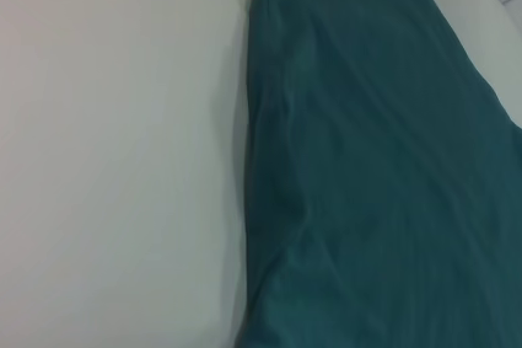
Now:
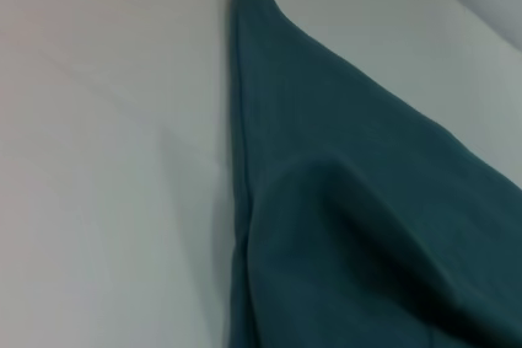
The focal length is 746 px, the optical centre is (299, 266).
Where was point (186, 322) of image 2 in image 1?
[225, 147]
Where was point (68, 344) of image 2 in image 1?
[148, 135]
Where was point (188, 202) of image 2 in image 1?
[233, 51]
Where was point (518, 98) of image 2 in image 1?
[488, 44]
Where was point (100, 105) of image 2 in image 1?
out of view
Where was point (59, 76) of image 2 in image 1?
out of view
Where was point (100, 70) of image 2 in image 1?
out of view
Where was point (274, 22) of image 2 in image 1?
out of view
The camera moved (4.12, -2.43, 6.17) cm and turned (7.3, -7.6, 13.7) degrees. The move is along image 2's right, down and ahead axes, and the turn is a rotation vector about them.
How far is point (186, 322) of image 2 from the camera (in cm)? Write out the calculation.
Same point in image 1: (225, 147)
Lens distortion: small
With the camera's turn undone = (225, 147) rotated by (-7.3, 7.6, -13.7) degrees = (309, 252)
Shift in x = 309 − 186 = 123 px
Pixels from centre = 309 − 299 = 10 px
Depth = (focal length × move right − pixels from centre × move ahead) / shift = (746 × 4.12 − 10 × 6.17) / 123 = (3073.52 − 61.7) / 123 = 3011.82 / 123 = 24.5 cm
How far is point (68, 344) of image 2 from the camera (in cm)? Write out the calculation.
Same point in image 1: (148, 135)
Lens distortion: small
With the camera's turn undone = (148, 135) rotated by (-7.3, 7.6, -13.7) degrees = (235, 259)
Shift in x = 235 − 68 = 167 px
Pixels from centre = 235 − 299 = -64 px
Depth = (focal length × move right − pixels from centre × move ahead) / shift = (746 × 4.12 − (-64) × 6.17) / 167 = (3073.52 − (-394.88)) / 167 = 3468.4 / 167 = 20.8 cm
